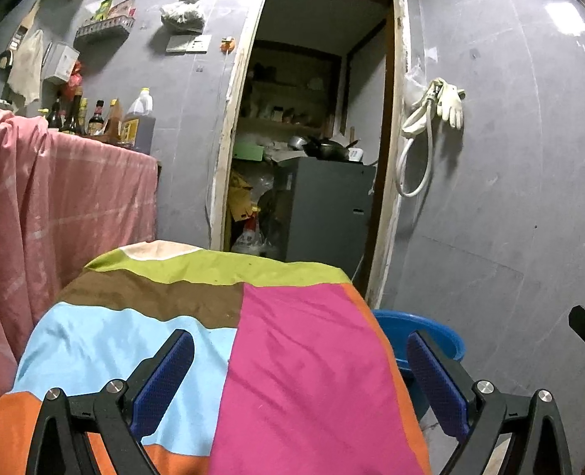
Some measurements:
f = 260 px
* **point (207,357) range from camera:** 19.6 cm
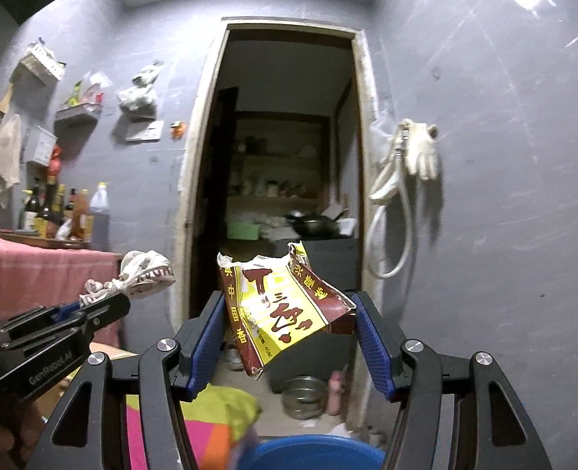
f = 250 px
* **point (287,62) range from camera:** 145.3 cm
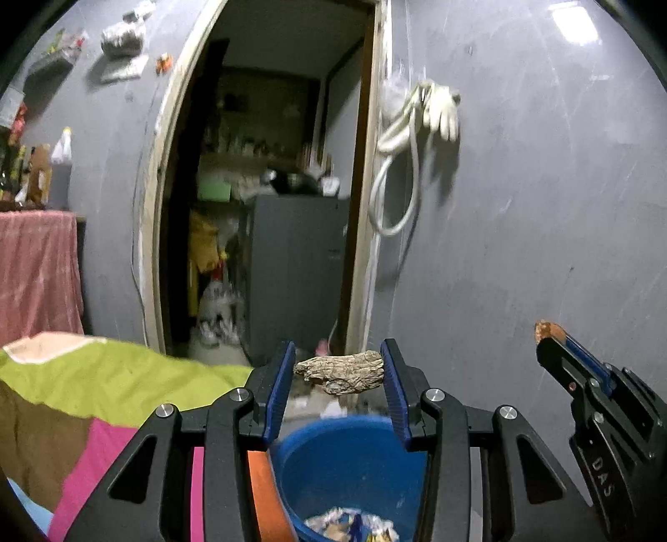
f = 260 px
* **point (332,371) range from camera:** 10.8 cm
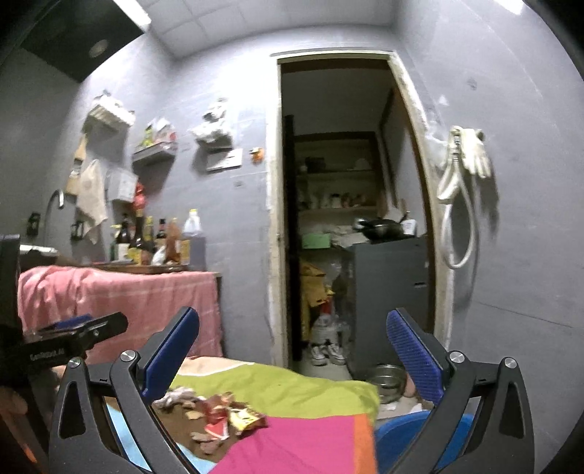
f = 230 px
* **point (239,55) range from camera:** 102.8 cm
